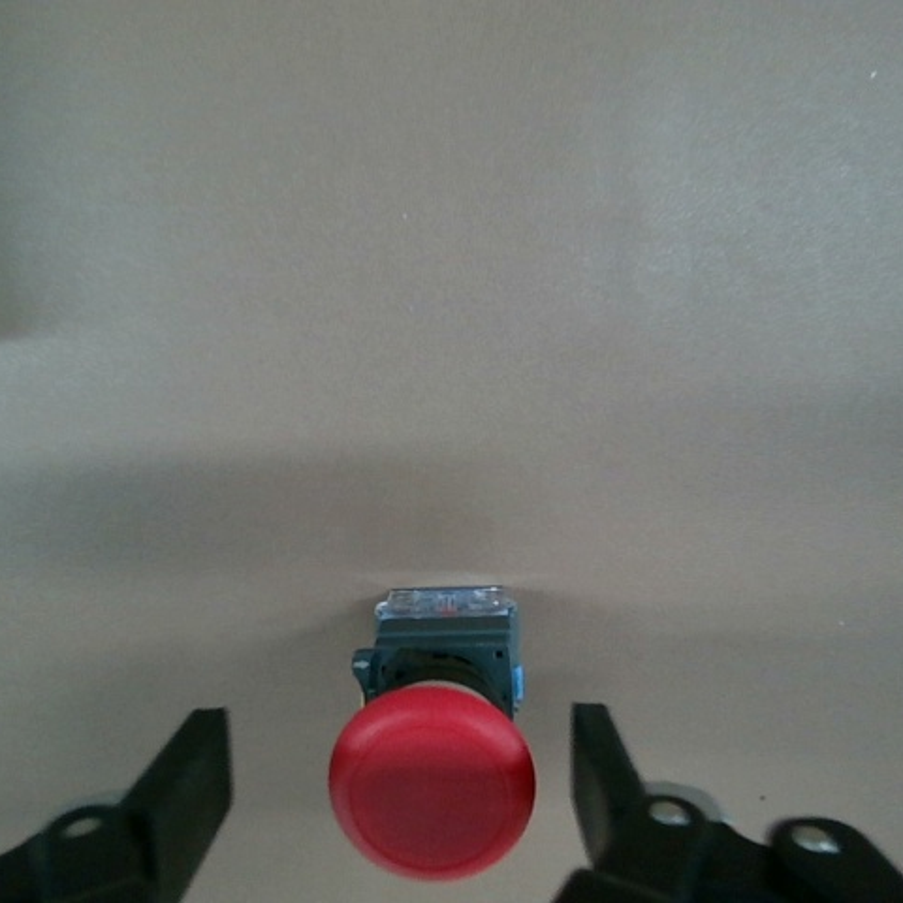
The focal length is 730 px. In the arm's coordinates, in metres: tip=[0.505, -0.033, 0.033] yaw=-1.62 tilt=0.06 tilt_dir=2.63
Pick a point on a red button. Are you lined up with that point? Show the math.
Red button: at (431, 770)
Spot straight below the gripper: (402, 735)
Gap right in the image ≈ 0.009 m
Gap up in the image ≈ 0.009 m (as if seen from straight overhead; perspective puts the point's pixel below the landing spot)
Image right, in the arm's axes = (cos(yaw), sin(yaw)) = (cos(-1.62), sin(-1.62)) = (-0.049, -0.999)
Image up, in the arm's axes = (-sin(yaw), cos(yaw)) = (0.999, -0.049)
Move = gap right × image right + gap up × image up = 0.009 × (-0.049, -0.999) + 0.009 × (0.999, -0.049) = (0.009, -0.009) m
Target = tip + move = (0.505, -0.033) + (0.009, -0.009) = (0.514, -0.042) m
Distance to move = √(0.009² + (-0.009)²) = 0.013 m
Lined up (within 0.02 m)? 0.013 < 0.02, so yes
